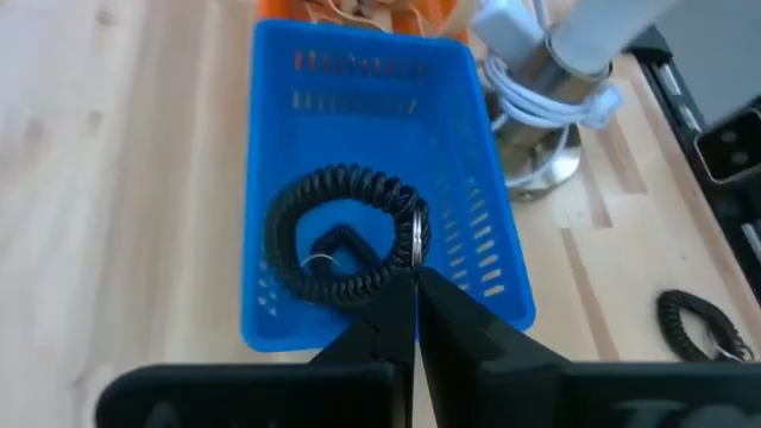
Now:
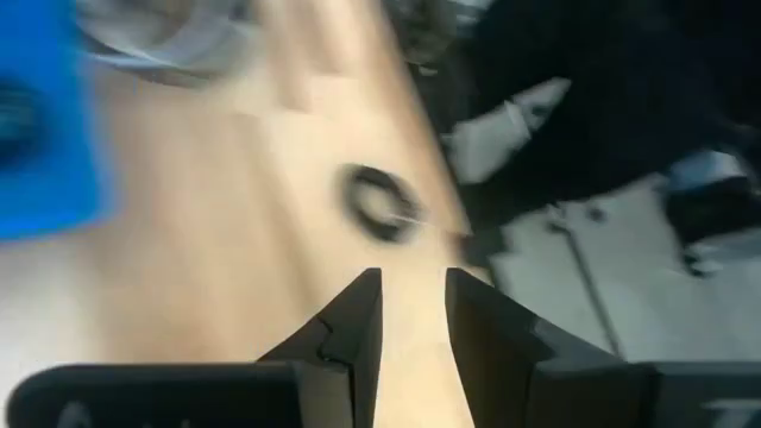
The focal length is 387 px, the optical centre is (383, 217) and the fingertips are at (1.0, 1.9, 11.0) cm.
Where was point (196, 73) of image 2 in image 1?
[533, 192]
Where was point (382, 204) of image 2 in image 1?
[700, 332]
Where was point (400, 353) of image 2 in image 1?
out of view
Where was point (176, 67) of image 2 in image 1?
[520, 187]
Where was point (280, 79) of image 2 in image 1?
[591, 195]
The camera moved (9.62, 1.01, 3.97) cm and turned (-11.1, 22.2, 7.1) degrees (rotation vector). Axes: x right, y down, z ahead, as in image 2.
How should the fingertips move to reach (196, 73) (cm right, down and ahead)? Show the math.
Match in image 1: (533, 192)
Lens distortion: small
Without the rotation = (533, 192) rotated by (11.1, -22.2, -7.1) degrees = (370, 110)
Disparity in x = 370 - 196 = 174 px
Pixels from centre = 370 - 383 = -13 px
Depth = (focal length * move right - pixels from centre * move ahead) / disparity = (387 * 9.62 - (-13) * 3.97) / 174 = (3722.94 - (-51.61)) / 174 = 3774.55 / 174 = 21.7 cm
Right of the camera ~ -10.6 cm
Down from the camera ~ -8.2 cm
From the fingertips = (right, down, depth) - fingertips = (-10.6, -8.2, 21.7) - (1.0, 1.9, 11.0) = (-11.6, -10.1, 10.7) cm
Between the fingers? no
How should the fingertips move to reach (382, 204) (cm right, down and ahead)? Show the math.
Match in image 1: (700, 332)
Lens distortion: small
Without the rotation = (700, 332) rotated by (11.1, -22.2, -7.1) degrees = (502, 216)
Disparity in x = 502 - 382 = 120 px
Pixels from centre = 502 - 383 = 119 px
Depth = (focal length * move right - pixels from centre * move ahead) / disparity = (387 * 9.62 - 119 * 3.97) / 120 = (3722.94 - 472.43) / 120 = 3250.51 / 120 = 27.1 cm
Right of the camera = (x - centre x) * depth / focal length = (382 - 383) * 27.1 / 387 = -0.1 cm
Down from the camera = (y - centre y) * depth / focal length = (204 - 217) * 27.1 / 387 = -0.9 cm
From the fingertips = (right, down, depth) - fingertips = (-0.1, -0.9, 27.1) - (1.0, 1.9, 11.0) = (-1.1, -2.8, 16.1) cm
Between the fingers? no
